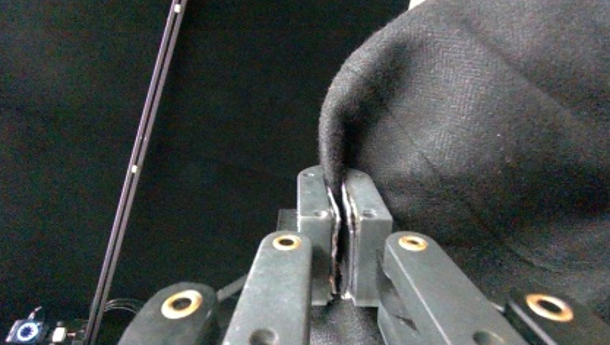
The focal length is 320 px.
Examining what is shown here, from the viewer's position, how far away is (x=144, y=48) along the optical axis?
0.934 m

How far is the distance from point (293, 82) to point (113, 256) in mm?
858

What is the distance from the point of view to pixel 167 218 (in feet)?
3.706

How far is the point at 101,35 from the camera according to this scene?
894mm

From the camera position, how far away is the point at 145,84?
3.160ft

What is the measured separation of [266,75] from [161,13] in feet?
1.178

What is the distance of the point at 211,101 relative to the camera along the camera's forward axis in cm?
105.7

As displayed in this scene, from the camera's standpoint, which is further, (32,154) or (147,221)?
(147,221)

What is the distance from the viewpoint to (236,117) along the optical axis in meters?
1.102

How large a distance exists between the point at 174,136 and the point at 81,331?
0.772 meters

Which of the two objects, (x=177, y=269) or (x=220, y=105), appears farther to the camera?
(x=177, y=269)

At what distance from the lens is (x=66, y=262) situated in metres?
1.058

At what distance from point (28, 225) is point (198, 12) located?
33.51 inches

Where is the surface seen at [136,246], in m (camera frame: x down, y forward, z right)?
(0.263, 1.125, -0.599)

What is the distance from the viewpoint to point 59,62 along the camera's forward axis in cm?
88.2

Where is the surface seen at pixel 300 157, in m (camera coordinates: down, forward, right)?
(-0.059, 1.228, -0.017)

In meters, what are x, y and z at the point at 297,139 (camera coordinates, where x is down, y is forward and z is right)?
(-0.124, 1.200, -0.027)

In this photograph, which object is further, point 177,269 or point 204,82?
point 177,269

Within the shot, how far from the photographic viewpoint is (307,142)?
1218mm

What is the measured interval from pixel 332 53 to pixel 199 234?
0.829 m

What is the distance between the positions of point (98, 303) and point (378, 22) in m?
1.420
